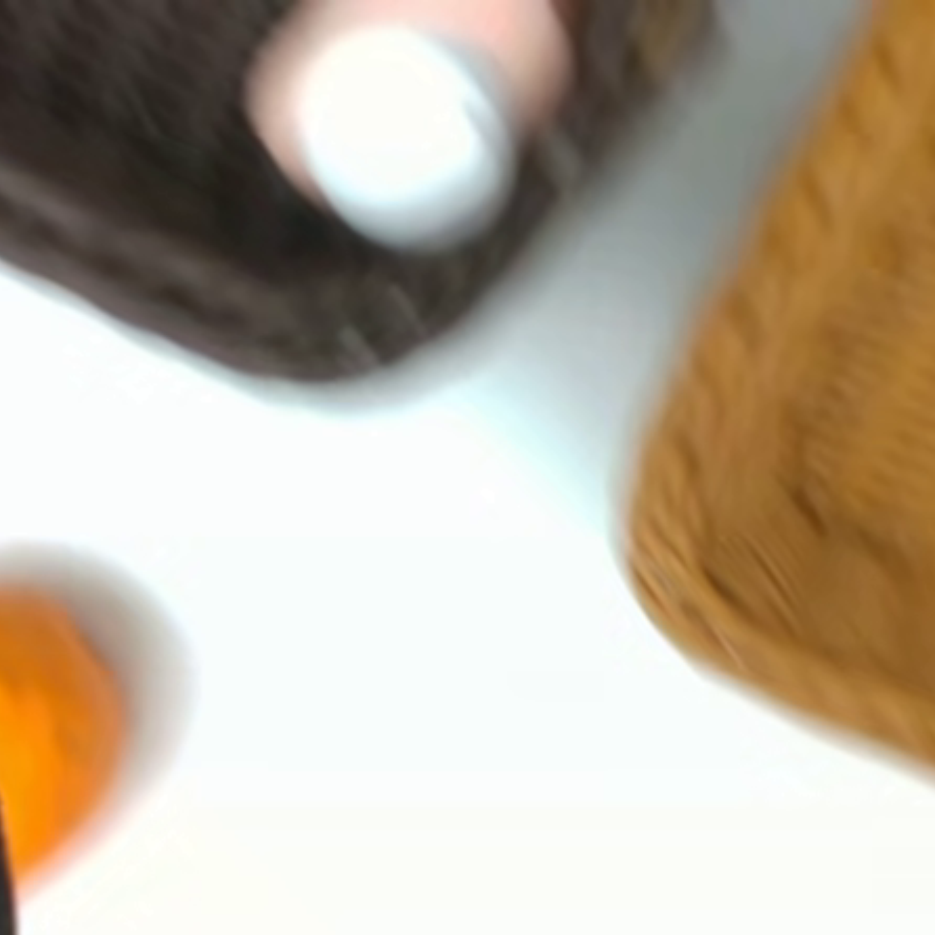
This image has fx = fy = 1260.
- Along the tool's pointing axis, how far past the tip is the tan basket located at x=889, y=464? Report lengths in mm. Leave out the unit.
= 163
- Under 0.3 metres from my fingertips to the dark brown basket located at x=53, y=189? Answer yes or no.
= Yes
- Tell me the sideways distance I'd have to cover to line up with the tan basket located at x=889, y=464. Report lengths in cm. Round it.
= right by 9
